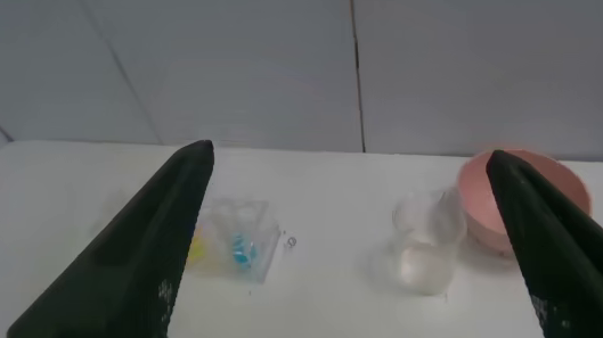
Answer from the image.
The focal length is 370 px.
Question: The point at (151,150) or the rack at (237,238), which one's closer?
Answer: The rack at (237,238) sits closer.

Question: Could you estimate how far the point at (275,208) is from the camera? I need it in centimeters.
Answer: Its depth is about 57.5cm.

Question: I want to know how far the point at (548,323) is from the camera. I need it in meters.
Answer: It's about 0.084m away.

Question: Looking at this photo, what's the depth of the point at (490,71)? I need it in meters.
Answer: It's 0.472m away.

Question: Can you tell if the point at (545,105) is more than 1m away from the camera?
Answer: no

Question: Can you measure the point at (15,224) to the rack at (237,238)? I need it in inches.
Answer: Around 17.8in.

